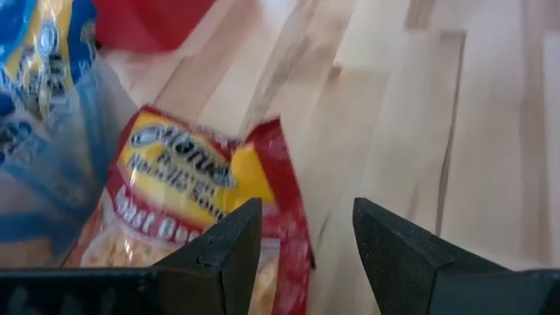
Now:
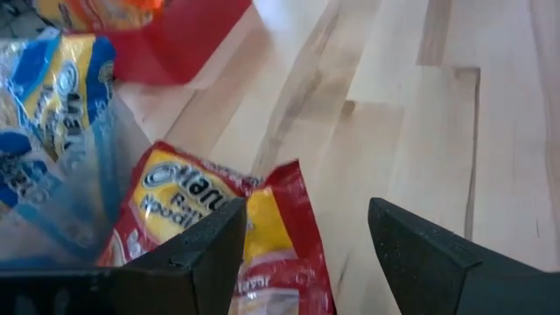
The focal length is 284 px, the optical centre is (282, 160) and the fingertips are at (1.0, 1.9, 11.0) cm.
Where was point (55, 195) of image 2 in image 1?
[43, 156]
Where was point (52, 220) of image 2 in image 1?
[42, 180]
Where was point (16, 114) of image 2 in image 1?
out of view
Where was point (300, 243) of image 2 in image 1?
[281, 198]
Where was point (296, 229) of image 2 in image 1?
[277, 184]
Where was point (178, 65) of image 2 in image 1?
[166, 31]
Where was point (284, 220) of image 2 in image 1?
[267, 176]
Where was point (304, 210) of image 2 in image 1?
[285, 166]
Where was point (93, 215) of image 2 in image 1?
[82, 175]
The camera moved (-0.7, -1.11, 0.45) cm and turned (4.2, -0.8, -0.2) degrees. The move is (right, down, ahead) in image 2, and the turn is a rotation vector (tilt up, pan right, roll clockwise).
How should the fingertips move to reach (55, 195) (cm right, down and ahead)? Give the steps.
In image 1: (43, 156)
Lens distortion: small
Without the rotation = (43, 156) rotated by (-4.2, 0.8, 0.2) degrees = (49, 176)
Shift in y = 176 - 195 = -19 px
Pixels from centre = 176 - 160 = 16 px
Depth = (focal length * move down - pixels from centre * move ahead) / shift = (284 * (-1.11) - 16 * 0.45) / (-19) = (-315.24 - 7.2) / (-19) = -322.44 / (-19) = 17.0 cm
Right of the camera: about -13.8 cm
Down from the camera: about 2.1 cm
From the fingertips = (right, down, depth) - fingertips = (-13.8, 2.1, 17.0) - (1.0, 1.9, 11.0) = (-14.8, 0.2, 6.0) cm
If I closed now, would that point be between the fingertips? no
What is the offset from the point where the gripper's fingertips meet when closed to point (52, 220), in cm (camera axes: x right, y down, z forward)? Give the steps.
In image 1: (42, 180)
Lens distortion: small
Without the rotation = (42, 180) rotated by (-4.2, 0.8, 0.2) degrees = (47, 200)
Shift in y = 200 - 220 = -20 px
Pixels from centre = 200 - 160 = 40 px
Depth = (focal length * move down - pixels from centre * move ahead) / shift = (284 * (-1.11) - 40 * 0.45) / (-20) = (-315.24 - 18) / (-20) = -333.24 / (-20) = 16.7 cm
Right of the camera: about -13.7 cm
Down from the camera: about 3.6 cm
From the fingertips = (right, down, depth) - fingertips = (-13.7, 3.6, 16.7) - (1.0, 1.9, 11.0) = (-14.7, 1.7, 5.7) cm
If I closed now, would that point be between the fingertips? no
